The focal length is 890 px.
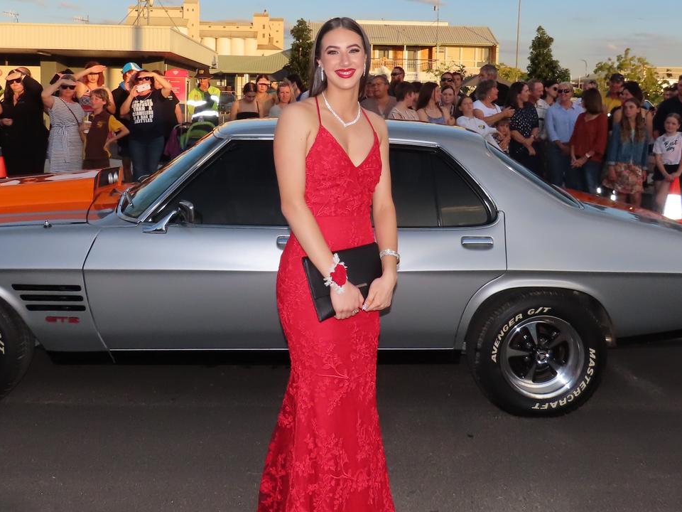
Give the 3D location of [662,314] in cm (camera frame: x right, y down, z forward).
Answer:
(166, 30, 456)

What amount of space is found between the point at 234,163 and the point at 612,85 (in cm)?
871

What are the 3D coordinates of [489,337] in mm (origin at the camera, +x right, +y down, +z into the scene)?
(748, 409, 4441)

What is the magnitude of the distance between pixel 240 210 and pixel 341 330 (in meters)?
1.68

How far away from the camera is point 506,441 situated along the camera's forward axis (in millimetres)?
4327

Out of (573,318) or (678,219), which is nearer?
(573,318)

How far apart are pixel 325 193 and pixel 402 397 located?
243cm

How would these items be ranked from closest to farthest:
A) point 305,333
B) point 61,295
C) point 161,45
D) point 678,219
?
point 305,333, point 61,295, point 678,219, point 161,45

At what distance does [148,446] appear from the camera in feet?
13.7

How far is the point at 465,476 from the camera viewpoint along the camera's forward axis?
3914mm

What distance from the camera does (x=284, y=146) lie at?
2.69 metres

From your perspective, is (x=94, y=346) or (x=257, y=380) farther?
(x=257, y=380)

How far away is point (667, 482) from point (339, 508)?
1729mm

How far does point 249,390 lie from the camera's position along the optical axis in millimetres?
5022

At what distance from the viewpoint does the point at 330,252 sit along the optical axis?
8.89ft

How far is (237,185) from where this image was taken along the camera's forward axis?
14.7ft

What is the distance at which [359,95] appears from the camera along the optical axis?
296 centimetres

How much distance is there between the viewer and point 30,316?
14.3 ft

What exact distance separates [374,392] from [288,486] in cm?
44

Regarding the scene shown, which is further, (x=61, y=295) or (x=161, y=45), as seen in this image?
(x=161, y=45)

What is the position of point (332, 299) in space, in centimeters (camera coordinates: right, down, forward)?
(-3, 13, 273)

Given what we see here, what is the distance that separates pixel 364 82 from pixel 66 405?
2.72 m

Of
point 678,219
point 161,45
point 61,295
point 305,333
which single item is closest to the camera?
point 305,333
